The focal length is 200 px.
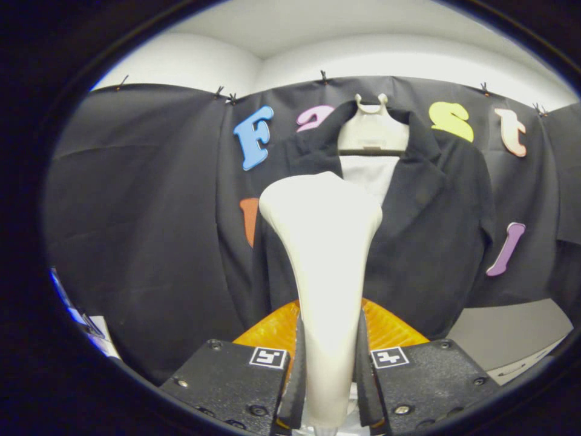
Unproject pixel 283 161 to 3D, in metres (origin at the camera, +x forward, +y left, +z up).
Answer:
(0.316, 0.015, 0.107)

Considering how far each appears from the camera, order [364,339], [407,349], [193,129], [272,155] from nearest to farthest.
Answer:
1. [407,349]
2. [364,339]
3. [272,155]
4. [193,129]

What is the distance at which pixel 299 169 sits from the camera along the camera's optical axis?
289 mm

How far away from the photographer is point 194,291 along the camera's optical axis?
792 mm

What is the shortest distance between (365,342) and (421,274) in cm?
21.2

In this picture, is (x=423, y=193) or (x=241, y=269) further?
(x=241, y=269)

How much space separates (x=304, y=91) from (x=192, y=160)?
2.121 ft

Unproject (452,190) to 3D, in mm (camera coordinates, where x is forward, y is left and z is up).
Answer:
(205, -227, 48)

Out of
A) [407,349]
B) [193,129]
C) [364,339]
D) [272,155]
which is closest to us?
[407,349]

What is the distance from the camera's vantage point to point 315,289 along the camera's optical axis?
0.353 ft

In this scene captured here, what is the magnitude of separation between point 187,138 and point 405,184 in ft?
3.015

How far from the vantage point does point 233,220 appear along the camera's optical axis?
0.918 meters

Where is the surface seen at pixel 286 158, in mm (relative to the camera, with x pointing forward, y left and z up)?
(312, 10, 112)

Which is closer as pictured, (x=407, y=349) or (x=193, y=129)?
(x=407, y=349)

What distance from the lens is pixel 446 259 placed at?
205mm

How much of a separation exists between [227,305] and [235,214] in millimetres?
567

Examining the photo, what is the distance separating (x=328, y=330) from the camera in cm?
9.2

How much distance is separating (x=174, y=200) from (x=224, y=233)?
1.028ft

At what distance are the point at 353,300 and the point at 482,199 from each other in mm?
272

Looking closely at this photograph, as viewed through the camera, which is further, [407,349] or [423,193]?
[423,193]

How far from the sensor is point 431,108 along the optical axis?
0.502 meters

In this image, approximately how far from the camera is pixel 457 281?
0.196 meters

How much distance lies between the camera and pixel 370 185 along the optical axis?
26.6 cm
